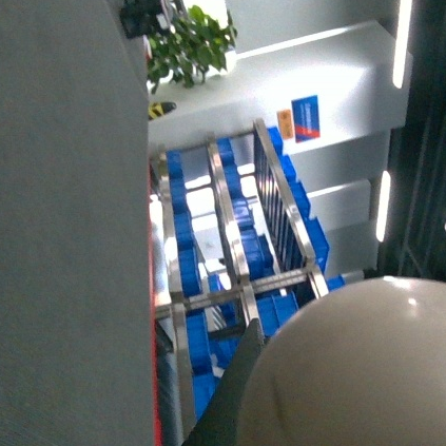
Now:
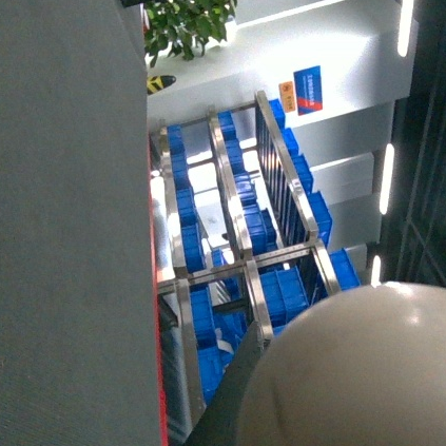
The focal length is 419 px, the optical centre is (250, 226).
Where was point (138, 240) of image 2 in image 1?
[137, 266]
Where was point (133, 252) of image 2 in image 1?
[131, 278]
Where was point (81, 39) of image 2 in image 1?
[87, 70]
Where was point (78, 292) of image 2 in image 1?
[77, 318]
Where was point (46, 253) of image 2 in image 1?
[48, 279]
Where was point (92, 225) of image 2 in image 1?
[92, 250]
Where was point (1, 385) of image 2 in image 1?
[0, 412]
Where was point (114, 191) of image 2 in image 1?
[114, 217]
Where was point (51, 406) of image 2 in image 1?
[47, 434]
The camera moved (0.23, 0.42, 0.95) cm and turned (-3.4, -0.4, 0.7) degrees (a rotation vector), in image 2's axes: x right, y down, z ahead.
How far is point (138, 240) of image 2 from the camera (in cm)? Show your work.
Match in image 1: (137, 266)
Lens distortion: small
Without the rotation = (137, 266) rotated by (3.4, 0.4, -0.7) degrees = (141, 242)
Parallax in x = 141 - 138 = 3 px, too small to triangulate
Estimated depth ≈ 78.2 cm
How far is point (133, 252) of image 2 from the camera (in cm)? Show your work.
Match in image 1: (131, 278)
Lens distortion: small
Without the rotation = (131, 278) rotated by (3.4, 0.4, -0.7) degrees = (135, 254)
Parallax in x = 135 - 133 = 2 px, too small to triangulate
Estimated depth ≈ 73.6 cm
